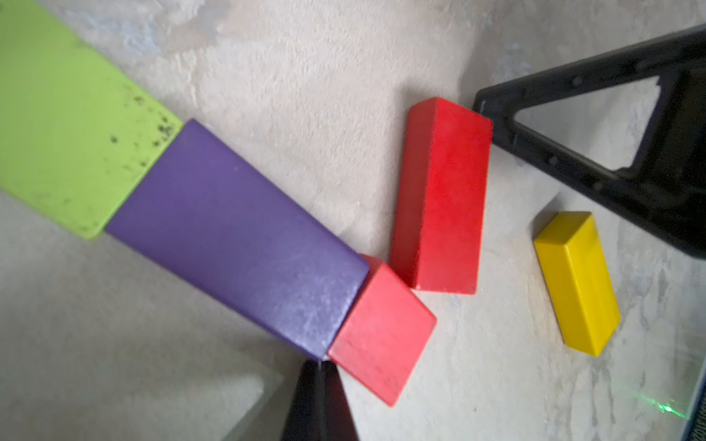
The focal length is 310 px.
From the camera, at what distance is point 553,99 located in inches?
4.75

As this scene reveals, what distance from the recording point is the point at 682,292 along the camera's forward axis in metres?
0.260

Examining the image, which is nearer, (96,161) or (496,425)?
(96,161)

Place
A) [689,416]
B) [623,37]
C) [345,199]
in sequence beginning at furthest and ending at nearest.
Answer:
[689,416] → [623,37] → [345,199]

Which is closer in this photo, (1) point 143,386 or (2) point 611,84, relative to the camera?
(1) point 143,386

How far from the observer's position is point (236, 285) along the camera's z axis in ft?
0.229

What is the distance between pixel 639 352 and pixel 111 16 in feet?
1.013

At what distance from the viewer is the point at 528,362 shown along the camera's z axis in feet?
0.522

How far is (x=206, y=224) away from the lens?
0.066m

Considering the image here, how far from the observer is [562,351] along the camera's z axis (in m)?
0.175

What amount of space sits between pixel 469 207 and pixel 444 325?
0.045 metres

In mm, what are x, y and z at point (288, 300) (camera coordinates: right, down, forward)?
(-16, 18, 76)

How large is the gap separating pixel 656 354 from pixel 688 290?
68 millimetres

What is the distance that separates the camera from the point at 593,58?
4.51 inches

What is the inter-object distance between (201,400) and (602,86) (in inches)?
6.09

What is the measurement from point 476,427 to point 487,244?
7.1cm

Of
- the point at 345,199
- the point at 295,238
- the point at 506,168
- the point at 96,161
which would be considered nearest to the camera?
the point at 96,161

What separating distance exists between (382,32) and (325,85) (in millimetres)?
31

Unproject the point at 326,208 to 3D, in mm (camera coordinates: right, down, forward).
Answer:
(-9, -4, 98)

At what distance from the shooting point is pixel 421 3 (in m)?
0.117

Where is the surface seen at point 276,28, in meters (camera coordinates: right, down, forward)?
(-0.023, -0.053, 0.087)

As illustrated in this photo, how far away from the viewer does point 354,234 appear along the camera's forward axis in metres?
0.104

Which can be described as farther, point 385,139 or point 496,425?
point 496,425
